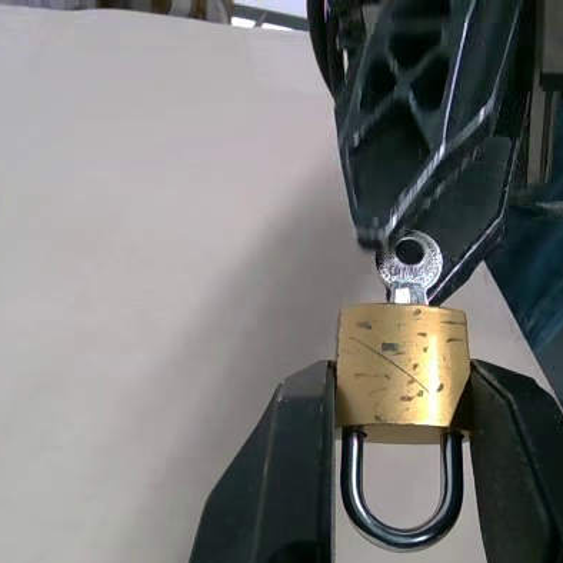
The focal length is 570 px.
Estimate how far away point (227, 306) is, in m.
0.272
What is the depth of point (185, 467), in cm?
21.5
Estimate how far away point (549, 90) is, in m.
0.128
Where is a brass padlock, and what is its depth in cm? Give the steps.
Pixel: (400, 366)
Opposite edges: (336, 363), (468, 370)
Size in pixels = √((468 - 336)² + (370 - 363)²) = 132 px
Actual size ≈ 2.3 cm
Depth = focal length · actual size / size in pixels = 570 · 2.3 / 132 = 9.9 cm
